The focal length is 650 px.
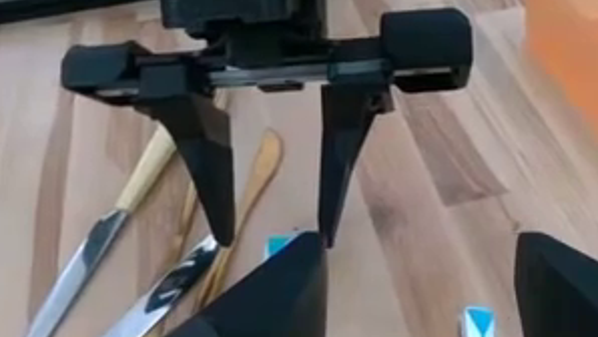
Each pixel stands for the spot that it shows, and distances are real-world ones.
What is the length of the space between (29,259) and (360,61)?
22.8cm

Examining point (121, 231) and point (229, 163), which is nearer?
point (229, 163)

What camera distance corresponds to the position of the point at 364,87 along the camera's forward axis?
11.16 inches

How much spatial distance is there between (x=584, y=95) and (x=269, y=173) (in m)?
0.213

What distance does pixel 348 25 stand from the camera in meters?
0.516

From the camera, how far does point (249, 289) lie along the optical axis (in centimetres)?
8.4

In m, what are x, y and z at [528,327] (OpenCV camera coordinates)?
(0.036, 0.025, 0.099)

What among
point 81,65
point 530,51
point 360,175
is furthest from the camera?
point 530,51

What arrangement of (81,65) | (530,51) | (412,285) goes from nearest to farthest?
(81,65) < (412,285) < (530,51)

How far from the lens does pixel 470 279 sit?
1.124ft

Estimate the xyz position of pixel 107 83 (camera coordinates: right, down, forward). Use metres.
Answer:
(-0.084, -0.038, 0.298)

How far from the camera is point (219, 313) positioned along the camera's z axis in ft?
0.250

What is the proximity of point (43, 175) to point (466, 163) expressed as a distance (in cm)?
27.0

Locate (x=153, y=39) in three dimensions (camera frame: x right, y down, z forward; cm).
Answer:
(-11.5, -10.4, 52.9)

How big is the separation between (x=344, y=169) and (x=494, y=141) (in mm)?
159

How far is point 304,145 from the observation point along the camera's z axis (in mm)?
427

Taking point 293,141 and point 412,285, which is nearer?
point 412,285

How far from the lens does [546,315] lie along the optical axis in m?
0.091

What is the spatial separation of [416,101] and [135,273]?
0.214m

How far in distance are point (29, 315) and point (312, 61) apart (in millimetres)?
205

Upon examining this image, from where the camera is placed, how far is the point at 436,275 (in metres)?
0.347

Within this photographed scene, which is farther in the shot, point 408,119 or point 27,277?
point 408,119

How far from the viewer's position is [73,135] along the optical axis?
45.7 cm
